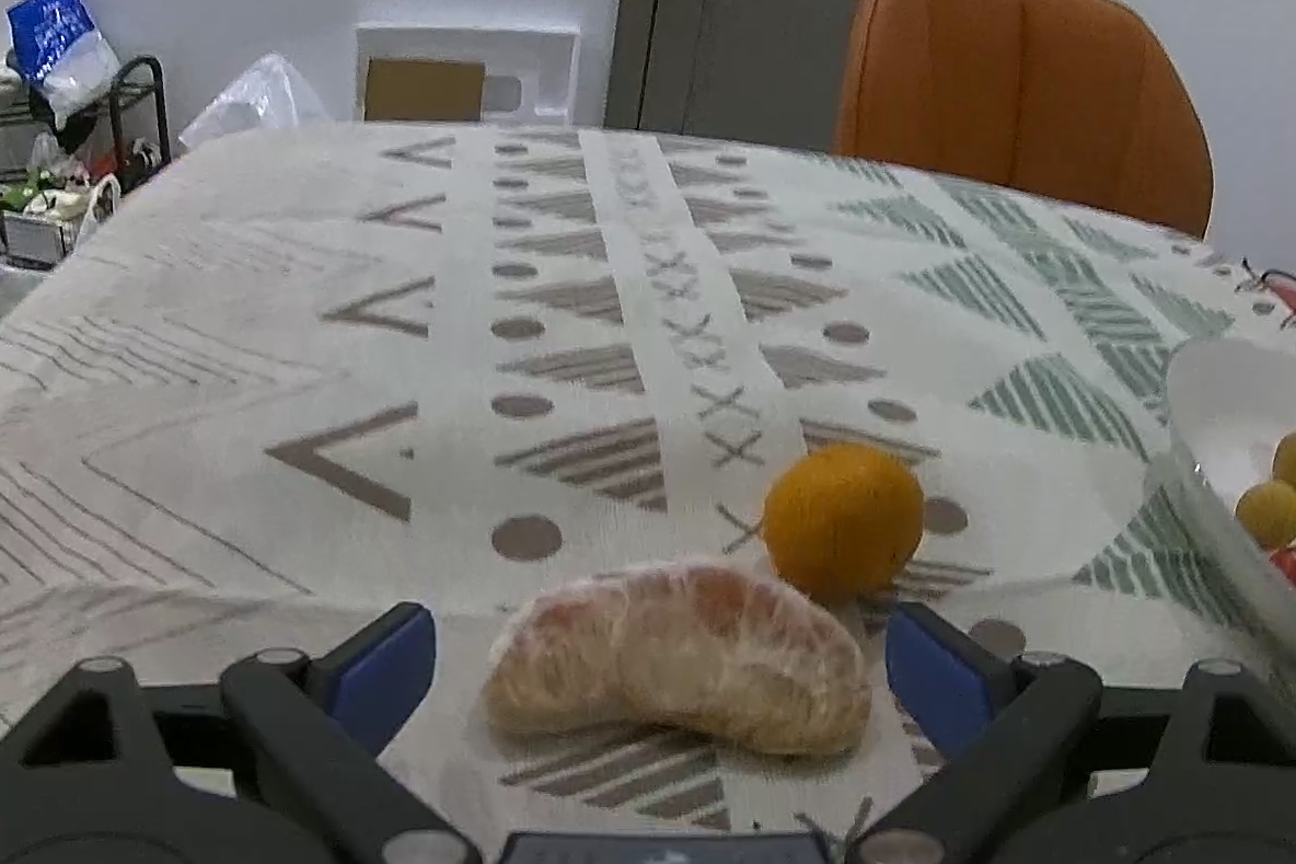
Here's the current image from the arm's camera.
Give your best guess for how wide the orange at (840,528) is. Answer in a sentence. For the orange at (840,528), the width is 4.3 cm.
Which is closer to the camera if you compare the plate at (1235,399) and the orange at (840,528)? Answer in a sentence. Between the plate at (1235,399) and the orange at (840,528), the one more in the foreground is the orange.
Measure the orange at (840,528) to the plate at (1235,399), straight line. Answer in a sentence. The distance from the orange at (840,528) to the plate at (1235,399) is 23.1 cm.
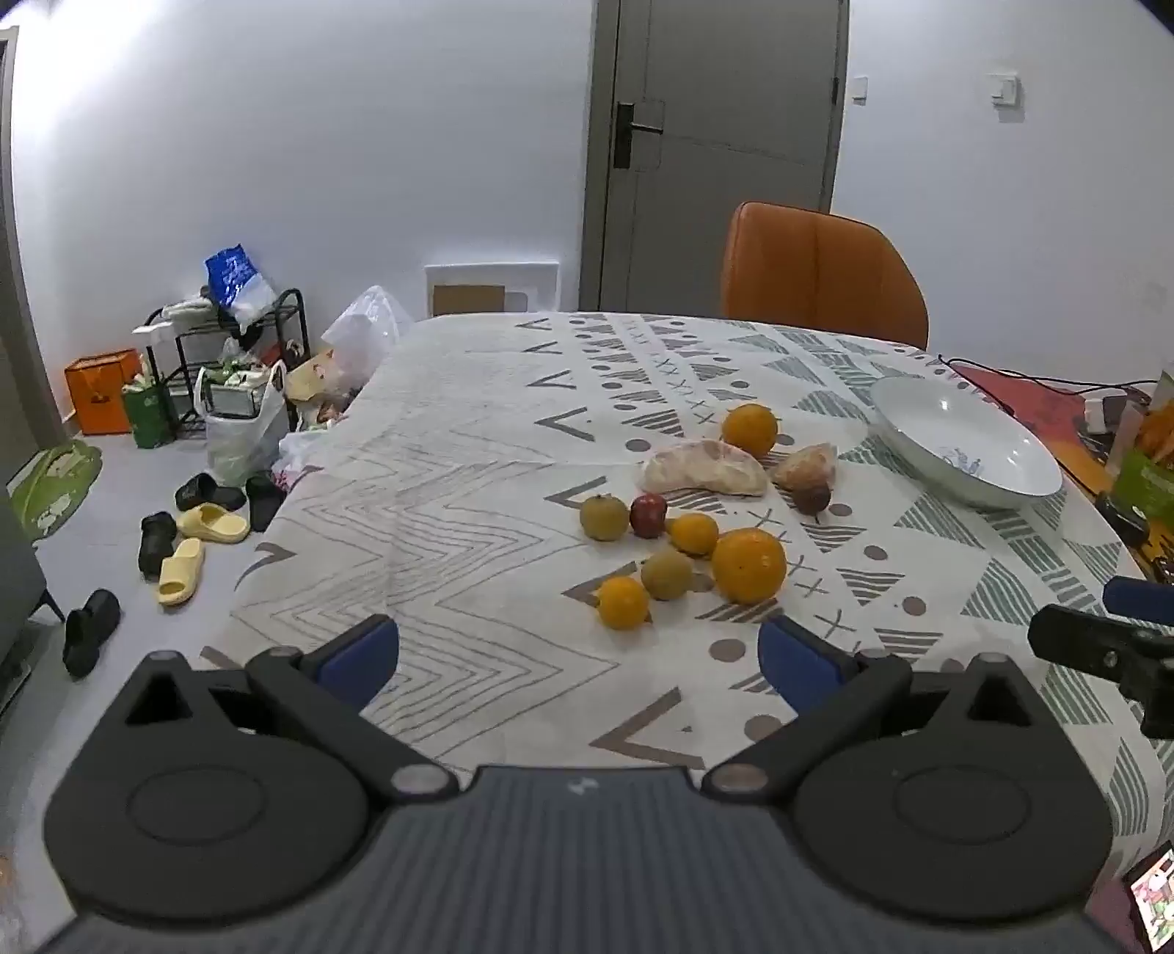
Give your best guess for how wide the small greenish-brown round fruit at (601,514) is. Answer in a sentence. For the small greenish-brown round fruit at (601,514), the width is 2.8 cm.
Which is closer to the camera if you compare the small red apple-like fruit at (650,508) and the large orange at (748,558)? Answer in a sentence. Between the small red apple-like fruit at (650,508) and the large orange at (748,558), the one more in the foreground is the large orange.
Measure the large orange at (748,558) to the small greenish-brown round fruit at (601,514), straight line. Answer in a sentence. The distance from the large orange at (748,558) to the small greenish-brown round fruit at (601,514) is 8.6 cm.
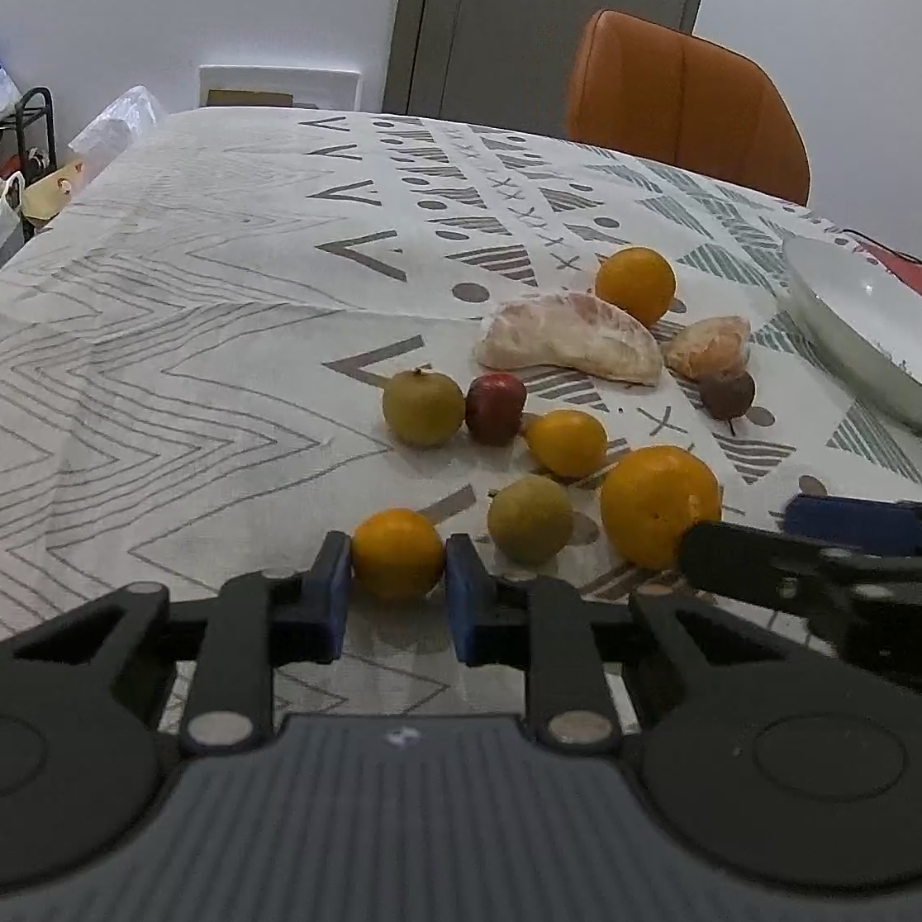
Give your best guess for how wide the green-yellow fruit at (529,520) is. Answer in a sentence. For the green-yellow fruit at (529,520), the width is 2.6 cm.
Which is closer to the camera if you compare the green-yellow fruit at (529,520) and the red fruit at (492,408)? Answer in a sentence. Between the green-yellow fruit at (529,520) and the red fruit at (492,408), the one more in the foreground is the green-yellow fruit.
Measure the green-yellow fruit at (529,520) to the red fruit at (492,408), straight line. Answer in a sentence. The distance from the green-yellow fruit at (529,520) to the red fruit at (492,408) is 5.2 cm.
